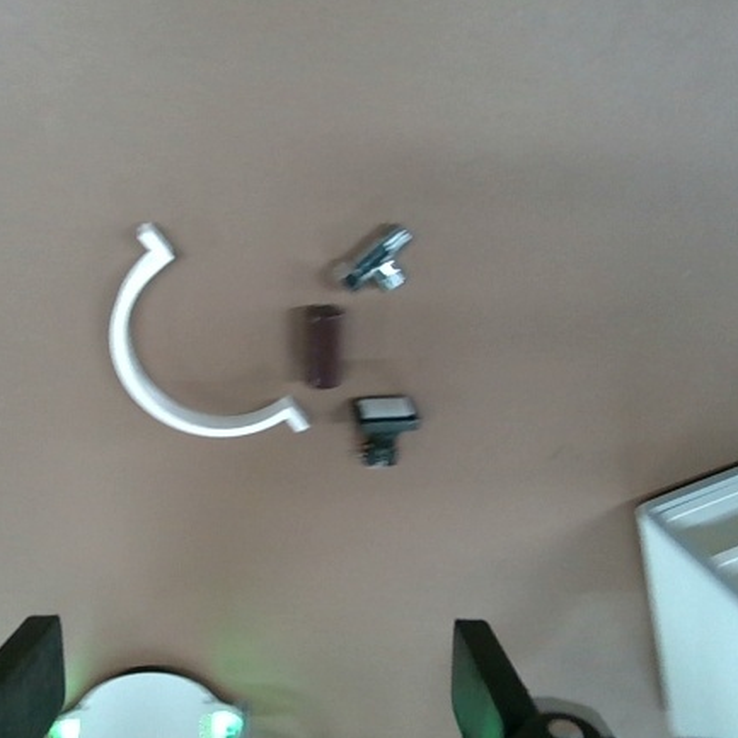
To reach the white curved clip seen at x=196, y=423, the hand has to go left.
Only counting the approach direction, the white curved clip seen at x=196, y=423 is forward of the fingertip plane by 15 inches.
